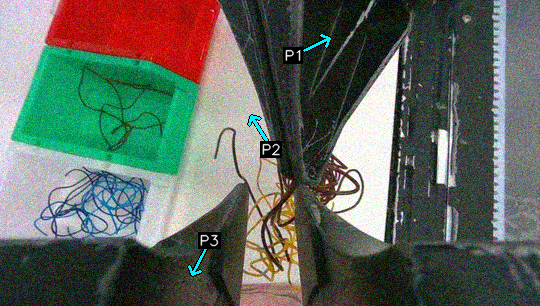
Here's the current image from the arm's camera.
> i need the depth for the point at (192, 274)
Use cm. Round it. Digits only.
5
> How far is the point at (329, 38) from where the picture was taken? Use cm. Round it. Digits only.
10
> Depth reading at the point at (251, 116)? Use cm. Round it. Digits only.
37
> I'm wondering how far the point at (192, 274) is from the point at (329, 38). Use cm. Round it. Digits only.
9
